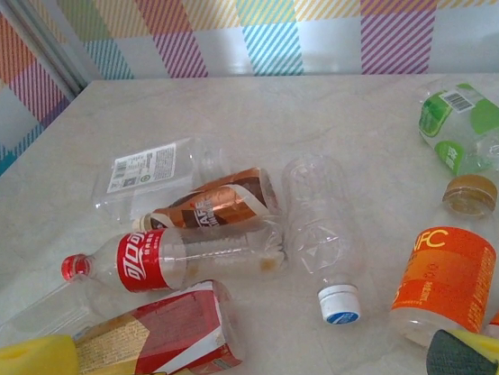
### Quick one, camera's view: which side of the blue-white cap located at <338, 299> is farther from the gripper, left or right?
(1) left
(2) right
2

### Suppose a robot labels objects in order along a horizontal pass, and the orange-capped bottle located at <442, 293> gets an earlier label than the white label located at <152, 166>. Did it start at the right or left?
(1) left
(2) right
2

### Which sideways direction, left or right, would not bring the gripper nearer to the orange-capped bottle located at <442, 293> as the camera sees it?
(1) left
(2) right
1

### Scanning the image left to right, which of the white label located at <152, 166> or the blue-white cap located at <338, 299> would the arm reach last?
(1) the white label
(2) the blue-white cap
2

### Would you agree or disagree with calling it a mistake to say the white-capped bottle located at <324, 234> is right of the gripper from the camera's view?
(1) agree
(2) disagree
2

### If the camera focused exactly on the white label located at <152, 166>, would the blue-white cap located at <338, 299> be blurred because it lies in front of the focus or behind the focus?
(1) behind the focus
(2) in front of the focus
2

